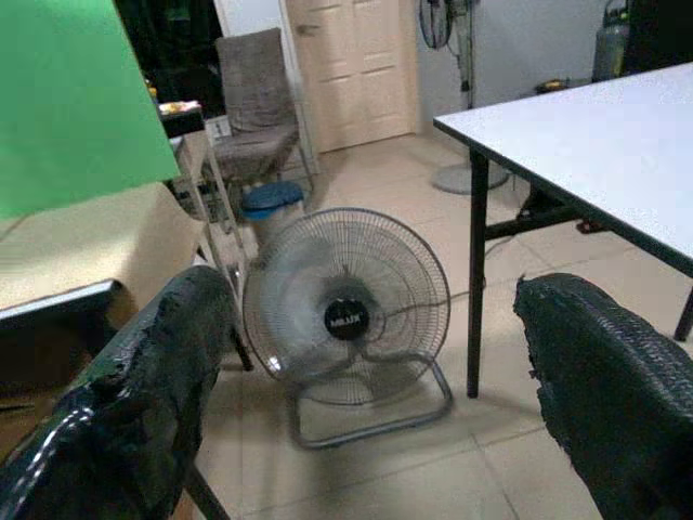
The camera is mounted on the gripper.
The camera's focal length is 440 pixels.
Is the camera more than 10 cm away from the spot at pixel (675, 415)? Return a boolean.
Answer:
False
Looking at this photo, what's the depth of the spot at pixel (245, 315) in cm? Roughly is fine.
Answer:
95
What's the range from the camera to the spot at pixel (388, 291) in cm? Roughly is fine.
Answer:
94
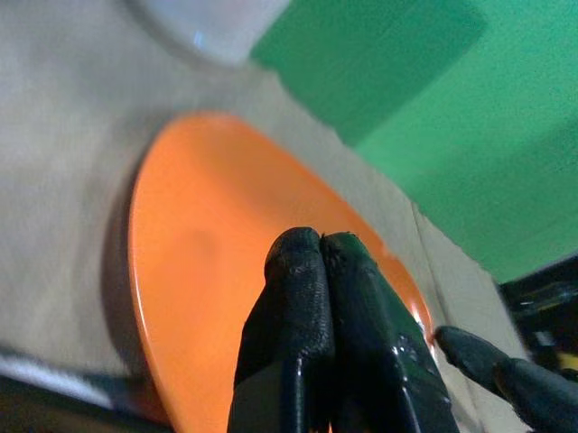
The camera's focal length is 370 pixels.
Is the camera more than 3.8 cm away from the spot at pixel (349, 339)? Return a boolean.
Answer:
True
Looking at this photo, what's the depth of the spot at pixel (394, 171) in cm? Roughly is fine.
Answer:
46
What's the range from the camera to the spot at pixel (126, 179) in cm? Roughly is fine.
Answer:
17
